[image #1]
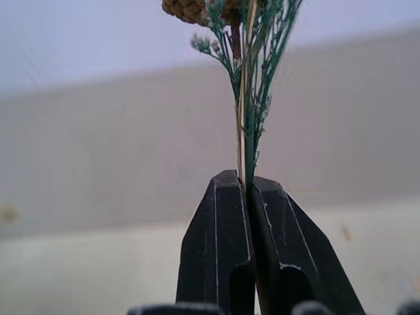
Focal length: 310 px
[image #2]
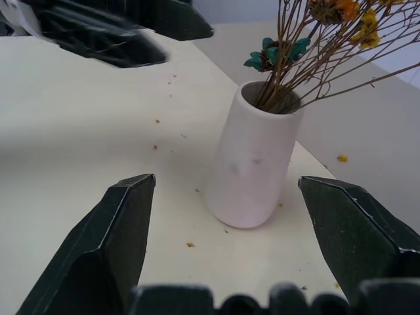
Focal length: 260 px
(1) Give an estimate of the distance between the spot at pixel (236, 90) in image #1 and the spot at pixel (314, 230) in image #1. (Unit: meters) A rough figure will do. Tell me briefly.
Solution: Just about 0.05 m.
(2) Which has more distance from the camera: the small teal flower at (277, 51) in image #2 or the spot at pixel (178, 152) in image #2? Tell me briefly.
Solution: The spot at pixel (178, 152) in image #2.
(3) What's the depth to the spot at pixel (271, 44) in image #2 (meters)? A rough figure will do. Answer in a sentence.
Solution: The camera is 0.19 m from the spot at pixel (271, 44) in image #2.
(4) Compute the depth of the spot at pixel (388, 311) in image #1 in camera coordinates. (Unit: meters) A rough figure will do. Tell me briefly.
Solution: Looks like 0.23 m.
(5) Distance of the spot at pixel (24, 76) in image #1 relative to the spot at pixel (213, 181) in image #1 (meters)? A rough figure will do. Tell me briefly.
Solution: Approximately 0.68 m.
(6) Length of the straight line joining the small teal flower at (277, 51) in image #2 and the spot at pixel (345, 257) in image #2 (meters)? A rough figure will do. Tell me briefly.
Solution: approx 0.16 m
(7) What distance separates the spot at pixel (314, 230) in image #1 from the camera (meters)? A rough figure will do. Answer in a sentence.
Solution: Its depth is about 0.07 m.
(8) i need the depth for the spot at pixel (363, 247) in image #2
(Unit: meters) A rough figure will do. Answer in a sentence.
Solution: Its depth is about 0.07 m.
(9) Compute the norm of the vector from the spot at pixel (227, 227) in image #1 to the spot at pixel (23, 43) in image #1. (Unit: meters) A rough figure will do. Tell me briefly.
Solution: Close to 0.66 m.
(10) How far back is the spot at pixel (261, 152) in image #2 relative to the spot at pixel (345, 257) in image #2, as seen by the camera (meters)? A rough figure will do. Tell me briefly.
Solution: Something like 0.14 m.
